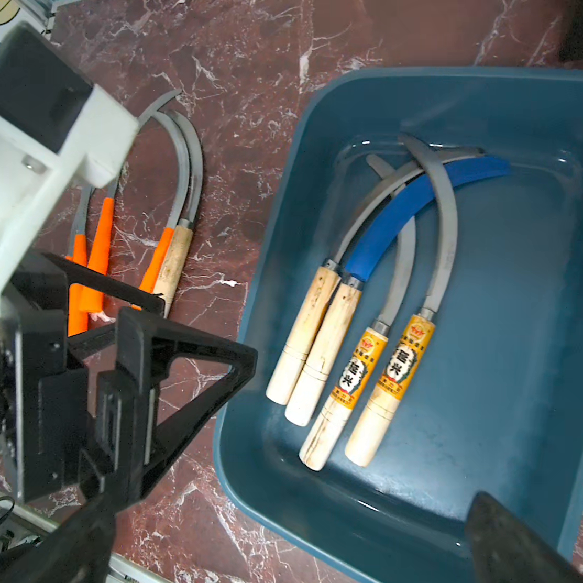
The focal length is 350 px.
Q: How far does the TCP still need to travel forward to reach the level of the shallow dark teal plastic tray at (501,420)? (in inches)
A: About 6.2in, forward only.
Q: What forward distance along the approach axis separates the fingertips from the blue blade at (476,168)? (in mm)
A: Roughly 269mm ahead of the tips.
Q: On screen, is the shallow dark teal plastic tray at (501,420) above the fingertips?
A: Yes.
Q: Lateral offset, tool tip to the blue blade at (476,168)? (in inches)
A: That's 6.5in right.
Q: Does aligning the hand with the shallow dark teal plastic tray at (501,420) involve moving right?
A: Yes.
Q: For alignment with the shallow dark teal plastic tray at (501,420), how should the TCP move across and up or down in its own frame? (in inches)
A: Go 6.7in right and 4.5in down.
